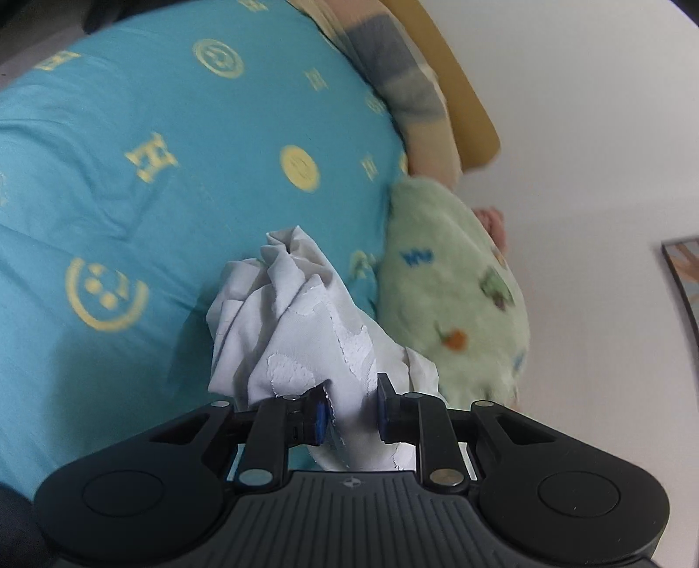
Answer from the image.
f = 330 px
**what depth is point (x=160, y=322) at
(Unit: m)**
Approximately 0.247 metres.

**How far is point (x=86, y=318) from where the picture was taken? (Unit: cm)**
I'd say 19.2 centimetres.

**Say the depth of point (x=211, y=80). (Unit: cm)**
It's 31.3 centimetres away.

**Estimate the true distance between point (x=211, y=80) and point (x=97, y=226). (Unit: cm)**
It's about 24.7 centimetres.

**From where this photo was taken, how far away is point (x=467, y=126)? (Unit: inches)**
Estimated at 37.2 inches.

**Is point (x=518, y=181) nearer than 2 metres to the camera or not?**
yes

